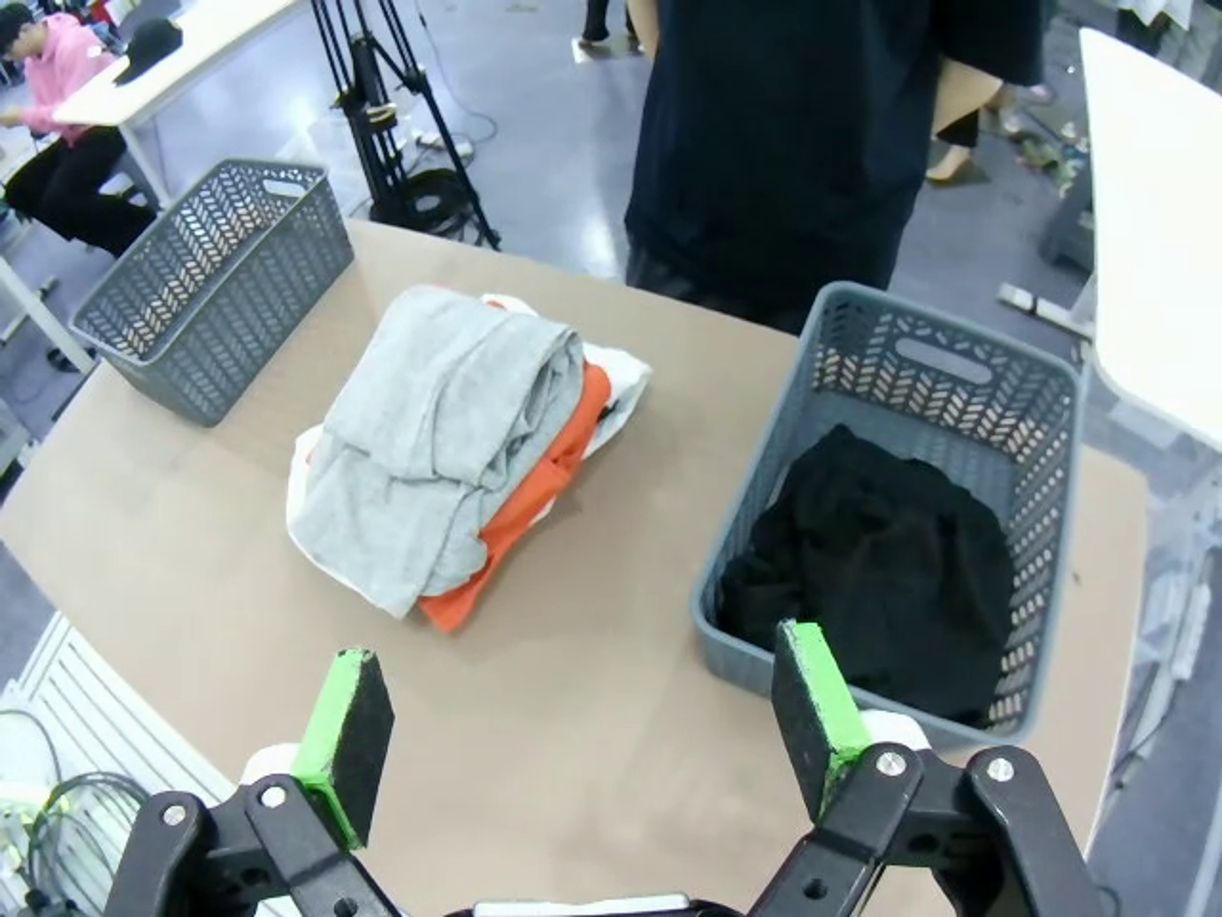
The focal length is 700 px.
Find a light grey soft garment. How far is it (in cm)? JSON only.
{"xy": [461, 392], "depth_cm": 49.1}
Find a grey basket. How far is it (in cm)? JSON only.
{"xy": [243, 262], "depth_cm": 61.1}
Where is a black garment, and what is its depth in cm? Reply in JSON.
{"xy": [871, 549], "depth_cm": 46.3}
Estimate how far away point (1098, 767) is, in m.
0.418
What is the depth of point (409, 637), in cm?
53.4
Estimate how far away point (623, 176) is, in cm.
216.9
